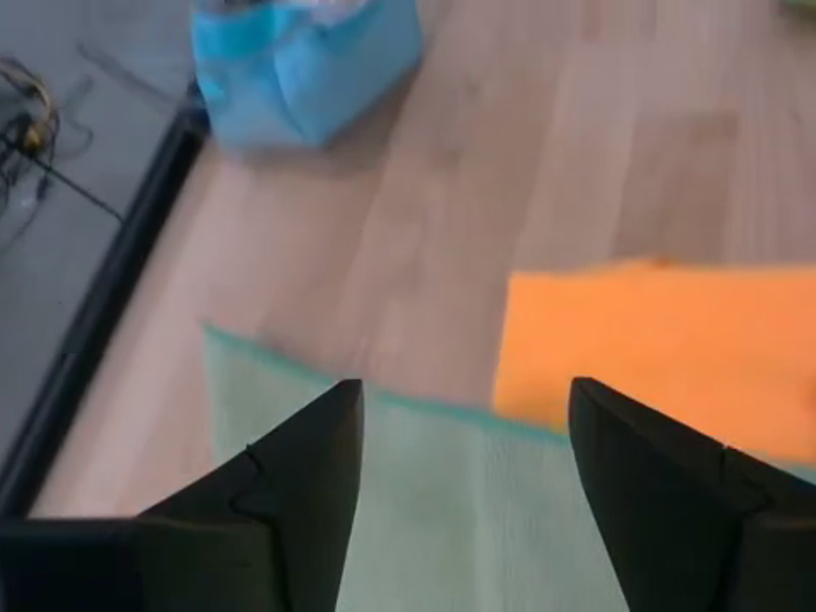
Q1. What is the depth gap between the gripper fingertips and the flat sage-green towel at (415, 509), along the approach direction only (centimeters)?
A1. 10.6 cm

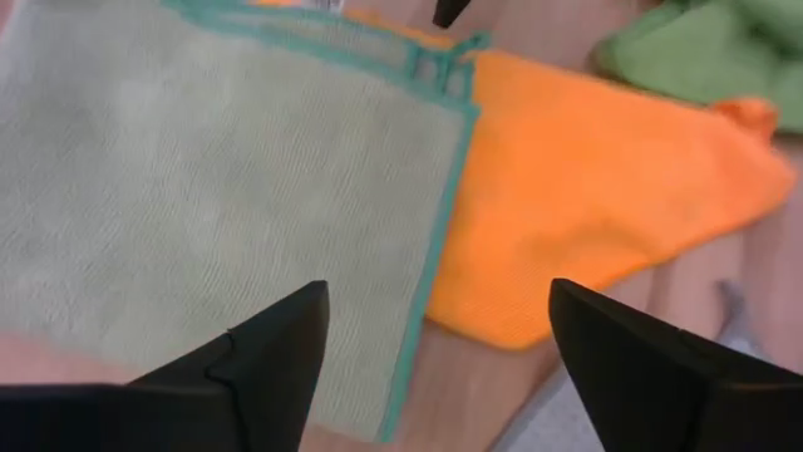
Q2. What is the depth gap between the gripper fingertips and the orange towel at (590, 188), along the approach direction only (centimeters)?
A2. 11.3 cm

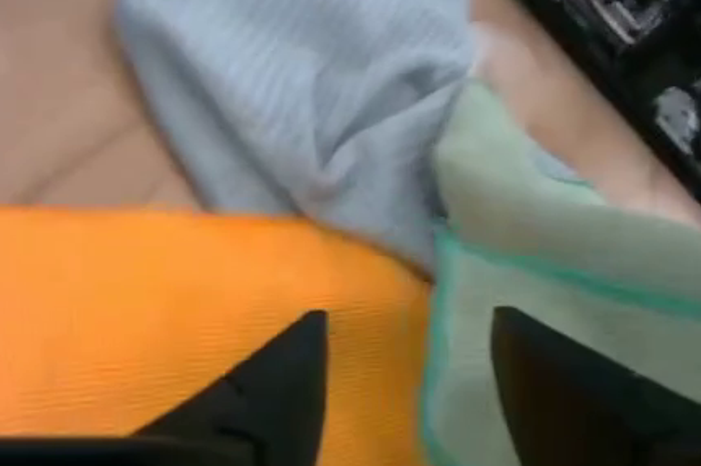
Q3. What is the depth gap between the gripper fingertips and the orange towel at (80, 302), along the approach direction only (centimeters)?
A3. 4.1 cm

